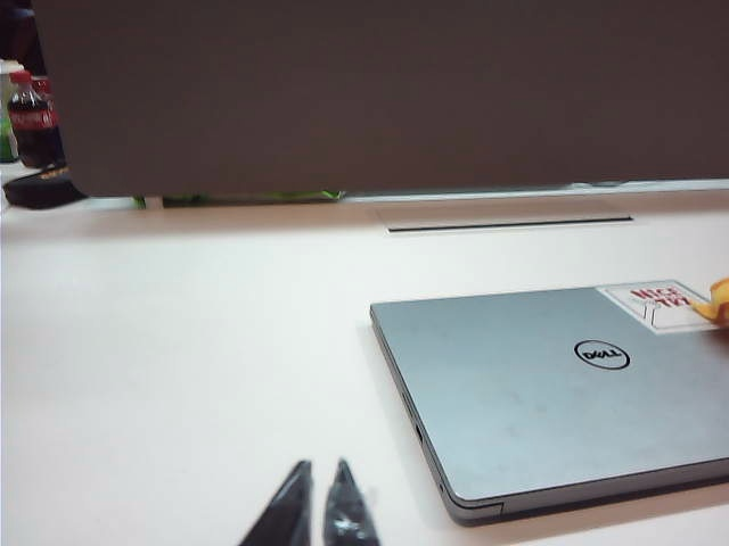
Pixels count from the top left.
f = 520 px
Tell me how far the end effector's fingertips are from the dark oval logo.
36.5 cm
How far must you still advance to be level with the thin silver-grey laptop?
20.3 cm
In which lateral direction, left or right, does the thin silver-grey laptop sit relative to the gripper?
right
